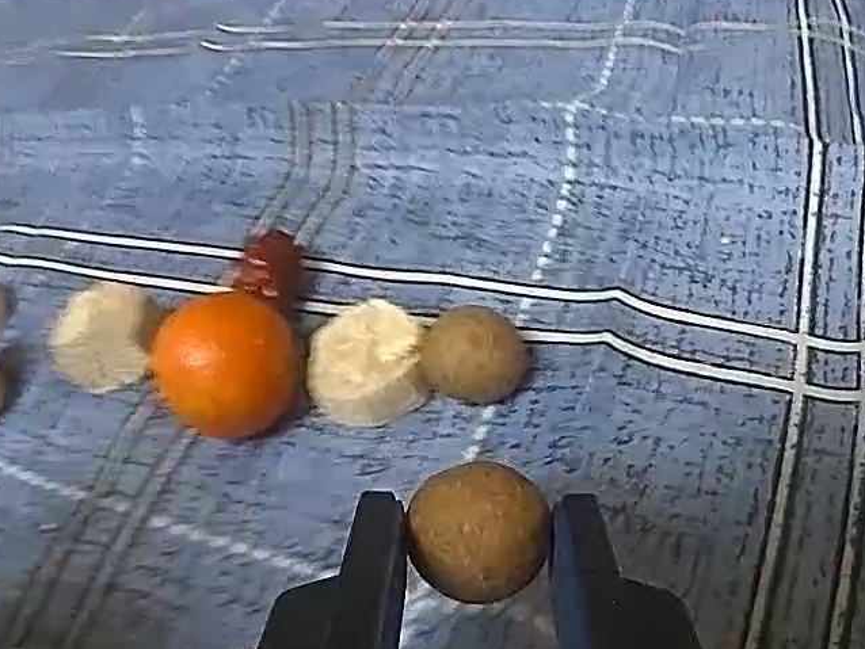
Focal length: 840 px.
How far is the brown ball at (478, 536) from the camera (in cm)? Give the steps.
Physical size ≈ 2.0 cm
Edges: (478, 461), (478, 604)
Apparent size = 604 - 461 = 143 px
Depth = focal length × physical size / apparent size = 840 × 2.0 / 143 = 11.7 cm
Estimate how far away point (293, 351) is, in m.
0.187
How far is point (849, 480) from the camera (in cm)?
15.7
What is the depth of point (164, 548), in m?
0.174
